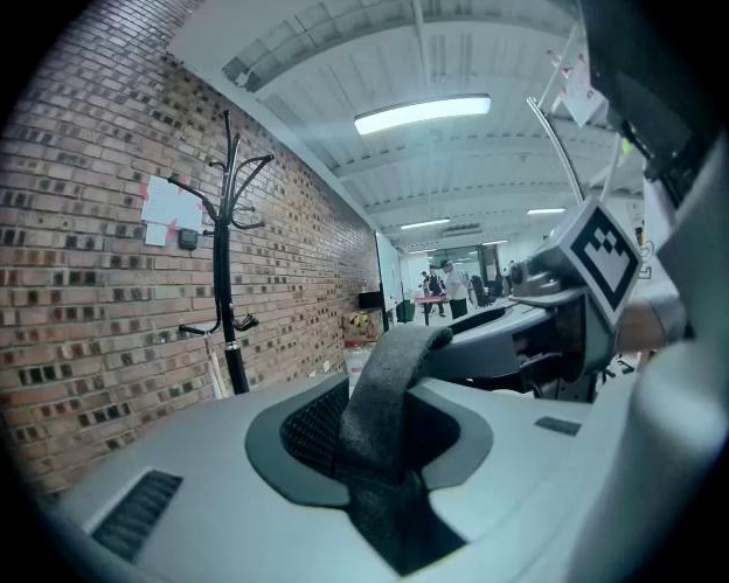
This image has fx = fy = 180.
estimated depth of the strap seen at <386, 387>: 0.08 m
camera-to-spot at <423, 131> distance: 1.55 m
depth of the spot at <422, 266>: 3.80 m
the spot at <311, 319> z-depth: 1.46 m
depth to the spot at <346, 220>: 2.31 m
